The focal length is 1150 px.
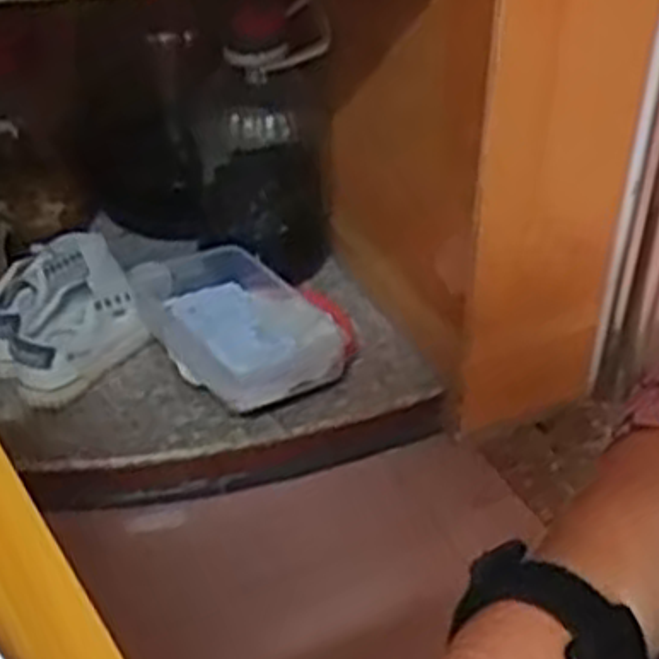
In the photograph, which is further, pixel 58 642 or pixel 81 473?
pixel 81 473

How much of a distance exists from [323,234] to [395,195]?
149mm

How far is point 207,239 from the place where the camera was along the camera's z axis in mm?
1315

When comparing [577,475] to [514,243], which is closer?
[514,243]

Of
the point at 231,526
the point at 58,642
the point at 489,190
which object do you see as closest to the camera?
the point at 58,642

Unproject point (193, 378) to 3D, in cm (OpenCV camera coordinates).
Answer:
(-14.7, 5.3, 123.4)

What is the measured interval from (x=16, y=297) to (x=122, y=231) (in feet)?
0.74

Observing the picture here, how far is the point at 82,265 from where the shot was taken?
51.39 inches

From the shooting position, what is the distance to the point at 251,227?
130.8cm

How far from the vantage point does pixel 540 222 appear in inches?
43.83

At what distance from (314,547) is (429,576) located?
12.0 cm

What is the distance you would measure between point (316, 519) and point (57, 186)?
586 millimetres

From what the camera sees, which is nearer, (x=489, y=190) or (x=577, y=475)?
(x=489, y=190)

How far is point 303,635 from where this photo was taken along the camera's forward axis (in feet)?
3.51

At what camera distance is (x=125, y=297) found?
128.8cm

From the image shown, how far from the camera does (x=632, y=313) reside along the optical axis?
122.5cm

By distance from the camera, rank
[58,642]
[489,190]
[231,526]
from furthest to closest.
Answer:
[231,526] → [489,190] → [58,642]

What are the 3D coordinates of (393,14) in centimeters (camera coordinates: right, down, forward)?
(5.7, -28.5, 109.4)

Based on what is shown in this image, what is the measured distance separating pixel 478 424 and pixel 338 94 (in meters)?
0.38

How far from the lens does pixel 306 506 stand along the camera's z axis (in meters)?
1.19

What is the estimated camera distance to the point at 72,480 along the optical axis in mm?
1163

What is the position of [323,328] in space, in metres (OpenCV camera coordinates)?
(-0.007, 0.001, 1.288)

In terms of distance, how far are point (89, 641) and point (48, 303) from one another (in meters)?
0.86
